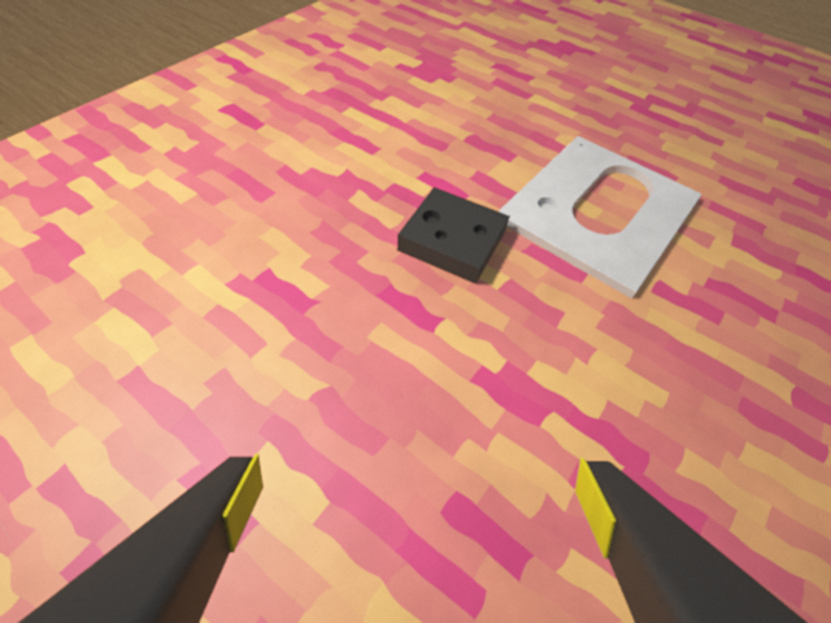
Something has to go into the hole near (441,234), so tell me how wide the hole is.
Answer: ~0.4 inches
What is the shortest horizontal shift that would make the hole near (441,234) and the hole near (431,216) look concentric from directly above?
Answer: ~0.8 inches
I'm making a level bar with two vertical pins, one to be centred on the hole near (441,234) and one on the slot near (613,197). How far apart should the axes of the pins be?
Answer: ~6.6 inches
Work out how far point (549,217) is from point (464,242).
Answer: ~3.5 inches
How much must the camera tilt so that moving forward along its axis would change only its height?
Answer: ~35°
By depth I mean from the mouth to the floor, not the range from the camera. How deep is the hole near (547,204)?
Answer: ~0.3 inches
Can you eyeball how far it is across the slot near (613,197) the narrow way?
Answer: ~1.9 inches
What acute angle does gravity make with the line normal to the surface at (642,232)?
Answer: ~0°
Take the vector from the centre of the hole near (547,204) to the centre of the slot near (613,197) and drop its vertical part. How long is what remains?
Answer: ~2.4 inches
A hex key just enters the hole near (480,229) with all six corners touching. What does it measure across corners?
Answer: ~0.5 inches
